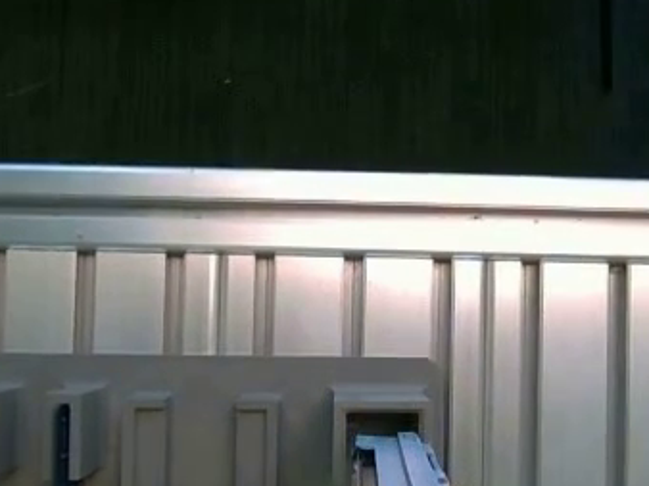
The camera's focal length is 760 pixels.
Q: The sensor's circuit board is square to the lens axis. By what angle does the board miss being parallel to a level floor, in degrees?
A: 6
